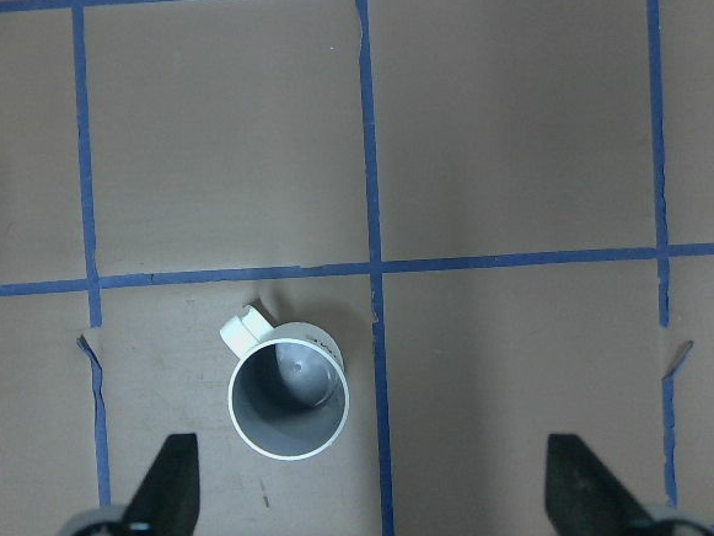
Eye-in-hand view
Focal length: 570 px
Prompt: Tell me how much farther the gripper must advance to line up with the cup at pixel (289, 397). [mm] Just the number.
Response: 313

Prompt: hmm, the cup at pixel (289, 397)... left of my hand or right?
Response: left

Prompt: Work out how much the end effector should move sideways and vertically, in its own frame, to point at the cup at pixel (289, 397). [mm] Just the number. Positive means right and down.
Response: (-44, 110)

